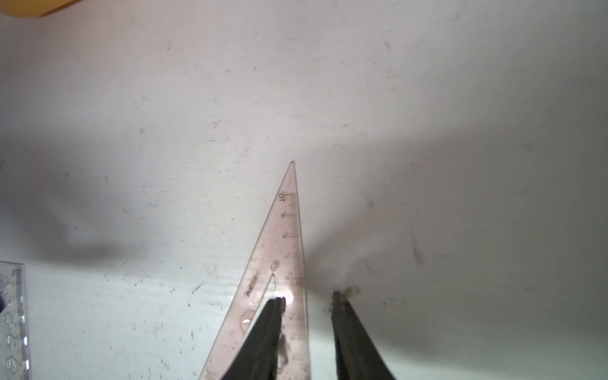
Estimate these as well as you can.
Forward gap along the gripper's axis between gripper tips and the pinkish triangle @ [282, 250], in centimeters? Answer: Along the gripper's pointing direction, the pinkish triangle @ [282, 250] lies ahead of the fingertips by 2.6 centimeters.
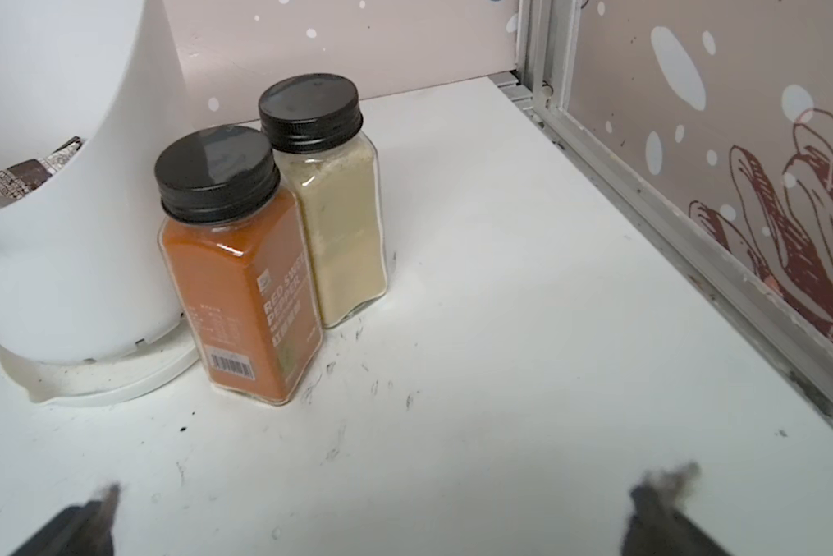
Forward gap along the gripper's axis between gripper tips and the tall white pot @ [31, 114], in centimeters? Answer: Along the gripper's pointing direction, the tall white pot @ [31, 114] lies ahead of the fingertips by 19.6 centimeters.
